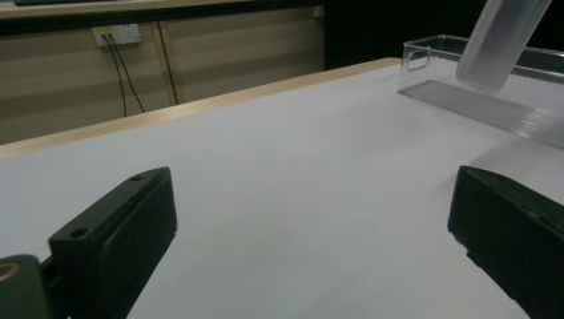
[INFO] farther object (pixel (129, 64) | pixel (375, 100)): Pixel (129, 64).
[INFO] farthest of pixel (298, 59) and pixel (81, 285): Pixel (298, 59).
[INFO] lens-to-pixel (109, 165) distance: 299 mm.
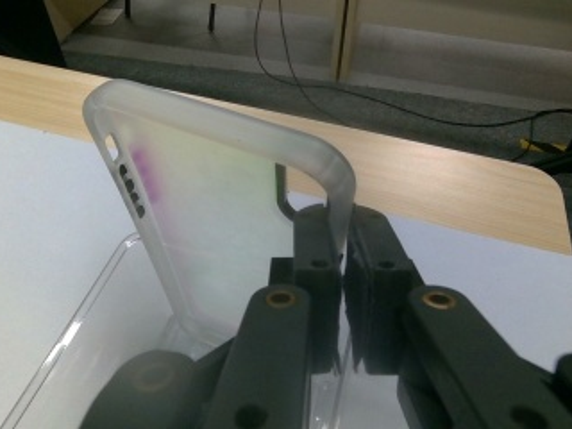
[INFO] farther object (pixel (429, 115) | pixel (86, 365)): Pixel (429, 115).
[INFO] farthest of pixel (386, 335) and pixel (335, 59): Pixel (335, 59).
[INFO] lens-to-pixel (426, 100) distance: 1456 mm.
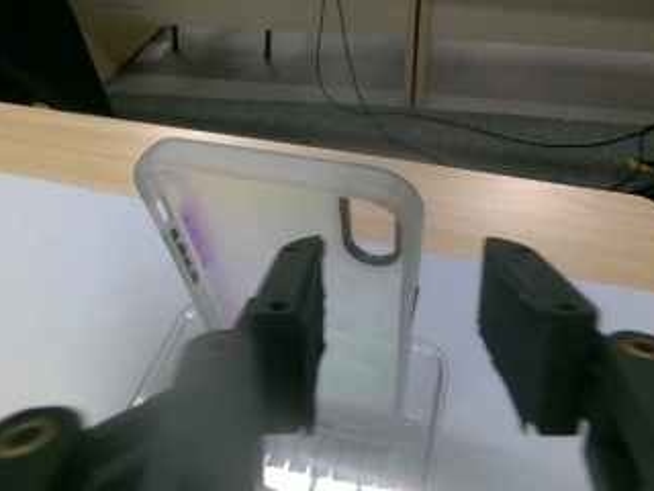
[INFO] farther object (pixel (27, 234) | pixel (66, 402)): Pixel (27, 234).
[INFO] farthest of pixel (113, 361) and pixel (491, 410): Pixel (113, 361).
[INFO] lens-to-pixel (201, 23) distance: 1386 mm.
